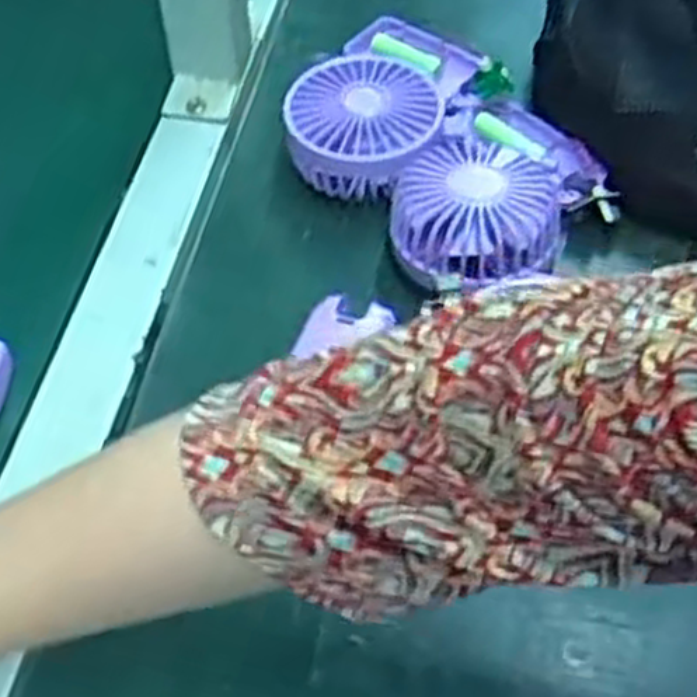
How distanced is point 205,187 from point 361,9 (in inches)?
8.10

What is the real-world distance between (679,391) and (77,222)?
898 millimetres

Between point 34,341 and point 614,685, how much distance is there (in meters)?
0.796

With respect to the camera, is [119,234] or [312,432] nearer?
[312,432]

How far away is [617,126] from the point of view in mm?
598

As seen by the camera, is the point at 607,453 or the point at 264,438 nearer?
the point at 607,453

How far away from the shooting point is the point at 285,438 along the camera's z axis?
340 mm

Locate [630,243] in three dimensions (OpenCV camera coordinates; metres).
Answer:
(0.158, -0.059, 0.611)

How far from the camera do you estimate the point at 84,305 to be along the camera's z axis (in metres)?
0.583

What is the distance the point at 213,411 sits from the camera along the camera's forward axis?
0.357 metres

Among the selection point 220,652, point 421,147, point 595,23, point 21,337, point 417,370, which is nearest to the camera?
point 417,370

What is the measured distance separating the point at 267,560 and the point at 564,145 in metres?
0.353

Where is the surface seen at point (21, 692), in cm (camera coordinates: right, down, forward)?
(-12.5, 13.2, 44.7)

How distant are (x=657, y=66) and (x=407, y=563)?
37.3 centimetres

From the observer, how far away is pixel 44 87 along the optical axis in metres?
1.007

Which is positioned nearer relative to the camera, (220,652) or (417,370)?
(417,370)

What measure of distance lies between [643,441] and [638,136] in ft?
1.145

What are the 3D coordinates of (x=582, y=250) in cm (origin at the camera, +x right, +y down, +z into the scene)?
(13.1, -5.5, 61.4)

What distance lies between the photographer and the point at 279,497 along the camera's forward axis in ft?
1.112

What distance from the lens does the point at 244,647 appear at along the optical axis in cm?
46.2

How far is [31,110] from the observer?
1023 millimetres

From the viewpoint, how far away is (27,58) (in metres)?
0.989

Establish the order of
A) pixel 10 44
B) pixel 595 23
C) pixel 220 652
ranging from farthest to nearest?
pixel 10 44 → pixel 595 23 → pixel 220 652
